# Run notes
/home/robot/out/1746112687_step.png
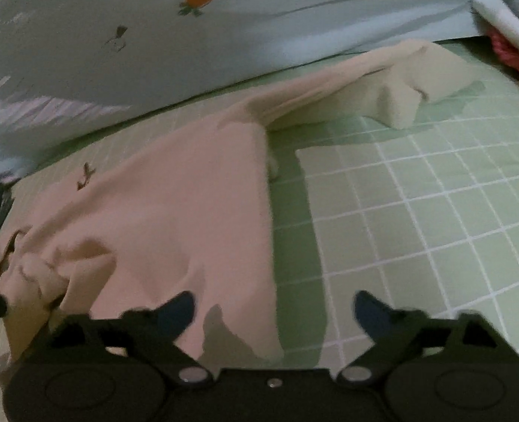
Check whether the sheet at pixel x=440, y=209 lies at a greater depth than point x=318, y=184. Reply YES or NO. NO
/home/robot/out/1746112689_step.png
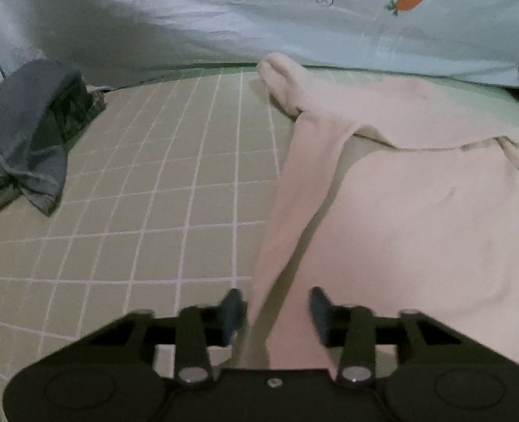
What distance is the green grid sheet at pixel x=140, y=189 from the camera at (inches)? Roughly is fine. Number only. 10
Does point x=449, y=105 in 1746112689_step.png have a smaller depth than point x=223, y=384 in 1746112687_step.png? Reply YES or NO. NO
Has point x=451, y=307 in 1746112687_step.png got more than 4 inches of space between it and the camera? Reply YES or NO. YES
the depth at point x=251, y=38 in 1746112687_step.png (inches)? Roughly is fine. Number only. 12
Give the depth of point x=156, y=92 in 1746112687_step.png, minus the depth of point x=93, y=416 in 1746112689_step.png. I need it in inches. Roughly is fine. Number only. 12
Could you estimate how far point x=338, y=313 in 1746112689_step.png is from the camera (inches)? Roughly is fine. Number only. 3
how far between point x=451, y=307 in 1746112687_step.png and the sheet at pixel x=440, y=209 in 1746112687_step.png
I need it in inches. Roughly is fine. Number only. 3
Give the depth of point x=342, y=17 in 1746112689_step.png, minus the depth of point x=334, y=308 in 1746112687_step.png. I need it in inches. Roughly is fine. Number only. 8
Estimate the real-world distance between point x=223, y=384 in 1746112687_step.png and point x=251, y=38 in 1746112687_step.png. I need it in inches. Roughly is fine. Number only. 14
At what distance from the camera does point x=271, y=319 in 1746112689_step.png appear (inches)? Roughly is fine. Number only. 6
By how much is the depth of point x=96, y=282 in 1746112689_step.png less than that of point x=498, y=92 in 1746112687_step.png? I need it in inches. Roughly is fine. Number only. 3
